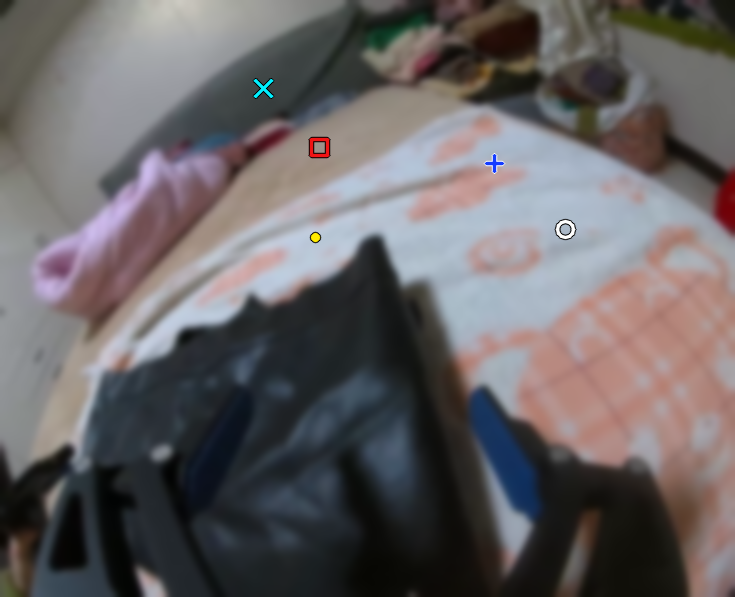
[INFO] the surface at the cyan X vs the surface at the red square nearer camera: The surface at the red square.
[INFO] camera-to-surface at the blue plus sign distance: 33.6 centimeters.
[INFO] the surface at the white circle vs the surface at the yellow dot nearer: The surface at the white circle.
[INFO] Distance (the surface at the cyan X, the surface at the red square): 106.4 centimeters.
